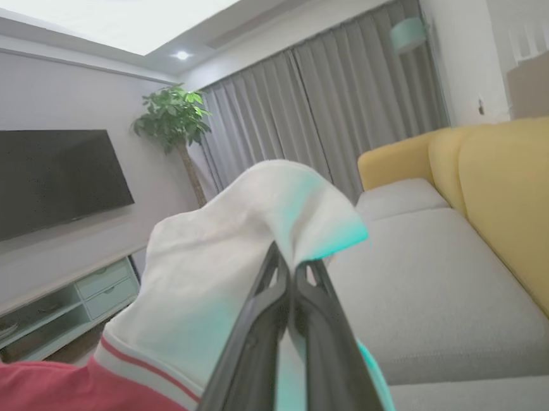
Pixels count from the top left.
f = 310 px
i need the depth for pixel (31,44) I'd estimate 2.53 meters.
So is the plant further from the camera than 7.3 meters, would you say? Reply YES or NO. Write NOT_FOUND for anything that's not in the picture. NO
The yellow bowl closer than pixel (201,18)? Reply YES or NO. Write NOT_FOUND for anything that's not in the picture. NOT_FOUND
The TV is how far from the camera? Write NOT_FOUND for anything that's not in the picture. The TV sits about 2.24 meters away.
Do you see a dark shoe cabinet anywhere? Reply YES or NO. NO
